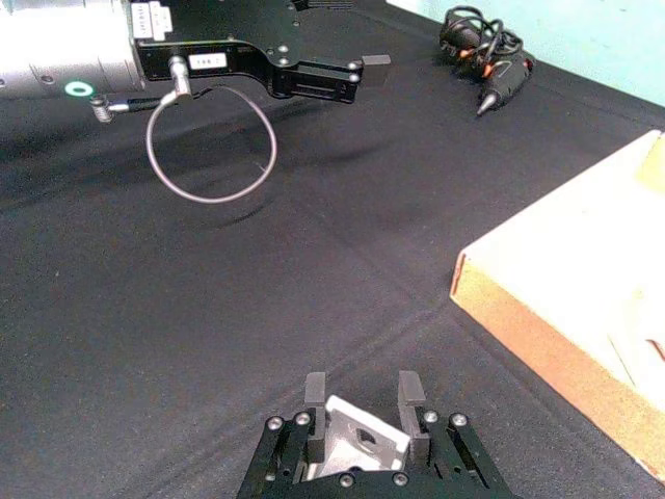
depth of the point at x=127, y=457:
19 cm
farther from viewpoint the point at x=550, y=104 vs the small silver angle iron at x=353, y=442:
The point at x=550, y=104
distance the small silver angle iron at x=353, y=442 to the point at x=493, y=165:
26 cm
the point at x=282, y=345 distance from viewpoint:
23 cm
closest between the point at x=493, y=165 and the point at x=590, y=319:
The point at x=590, y=319
